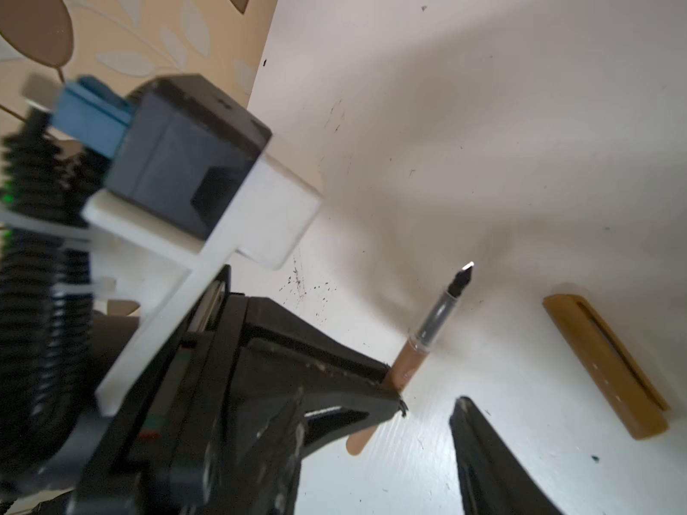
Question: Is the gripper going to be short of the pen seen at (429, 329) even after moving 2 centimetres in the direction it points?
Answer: yes

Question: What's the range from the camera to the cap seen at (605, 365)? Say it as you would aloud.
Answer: twelve centimetres

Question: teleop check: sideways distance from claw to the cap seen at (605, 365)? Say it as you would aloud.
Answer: right by nine centimetres

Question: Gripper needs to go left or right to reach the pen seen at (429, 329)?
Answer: right

